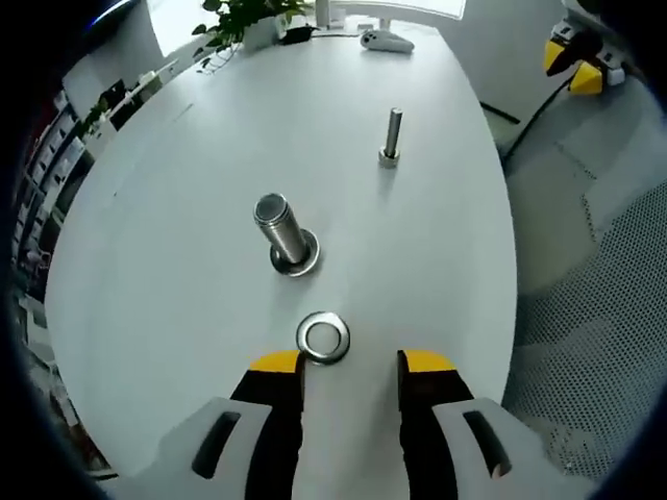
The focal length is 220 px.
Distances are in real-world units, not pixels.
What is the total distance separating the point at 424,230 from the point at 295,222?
10.7 cm

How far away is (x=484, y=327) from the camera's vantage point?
142mm

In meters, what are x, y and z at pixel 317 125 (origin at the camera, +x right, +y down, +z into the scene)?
(-0.035, -0.153, 0.230)

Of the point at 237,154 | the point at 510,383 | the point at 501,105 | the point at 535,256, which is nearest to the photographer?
the point at 510,383

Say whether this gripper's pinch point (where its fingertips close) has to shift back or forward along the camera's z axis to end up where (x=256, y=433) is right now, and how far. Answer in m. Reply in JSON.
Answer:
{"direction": "back", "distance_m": 0.079}

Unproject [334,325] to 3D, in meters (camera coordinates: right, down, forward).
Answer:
(-0.009, 0.048, 0.145)

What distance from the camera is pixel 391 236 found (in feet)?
0.563

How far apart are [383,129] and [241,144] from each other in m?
0.172

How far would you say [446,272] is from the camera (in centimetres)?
16.0

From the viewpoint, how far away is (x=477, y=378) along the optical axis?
0.419 ft

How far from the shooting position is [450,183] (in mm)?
192

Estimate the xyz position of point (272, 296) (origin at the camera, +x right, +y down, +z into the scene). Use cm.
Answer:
(-5.6, 3.1, 15.6)

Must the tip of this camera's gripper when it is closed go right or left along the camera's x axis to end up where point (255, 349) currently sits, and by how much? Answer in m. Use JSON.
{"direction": "left", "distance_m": 0.064}

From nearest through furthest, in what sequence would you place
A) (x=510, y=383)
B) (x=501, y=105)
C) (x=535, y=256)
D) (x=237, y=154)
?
(x=510, y=383) → (x=535, y=256) → (x=237, y=154) → (x=501, y=105)

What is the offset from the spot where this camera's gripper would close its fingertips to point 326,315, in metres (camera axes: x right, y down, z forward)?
(-0.011, -0.008, 0.024)

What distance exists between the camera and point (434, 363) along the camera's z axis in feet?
0.297

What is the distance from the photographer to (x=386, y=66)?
324 millimetres

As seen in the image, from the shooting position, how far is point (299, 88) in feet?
0.919

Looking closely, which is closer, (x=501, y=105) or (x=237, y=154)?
(x=237, y=154)

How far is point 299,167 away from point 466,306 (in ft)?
0.640

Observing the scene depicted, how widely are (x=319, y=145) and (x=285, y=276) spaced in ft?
0.473

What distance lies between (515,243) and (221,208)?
29.2 centimetres

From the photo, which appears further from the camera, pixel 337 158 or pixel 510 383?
pixel 337 158

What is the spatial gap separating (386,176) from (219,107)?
335mm

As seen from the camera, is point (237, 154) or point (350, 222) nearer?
point (350, 222)

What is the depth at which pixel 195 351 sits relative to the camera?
13.9cm

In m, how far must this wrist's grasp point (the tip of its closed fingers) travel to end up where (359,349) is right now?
0.025
